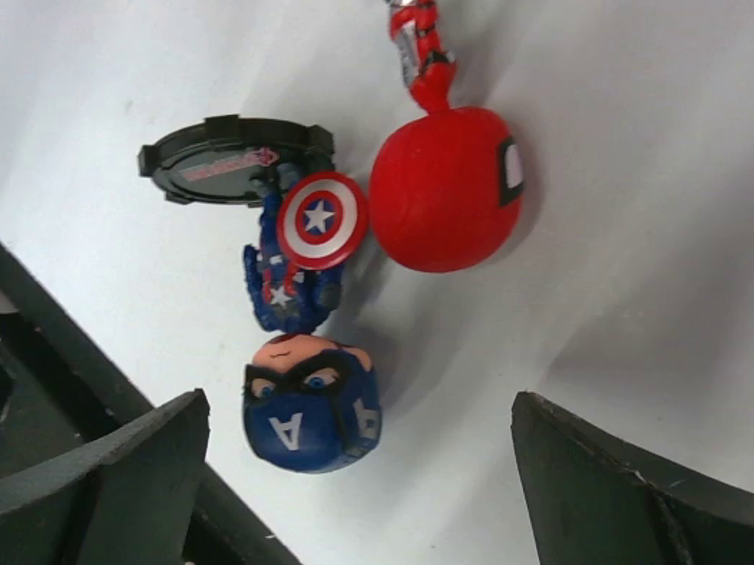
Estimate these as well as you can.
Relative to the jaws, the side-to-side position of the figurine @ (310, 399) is 0.5 inches left.
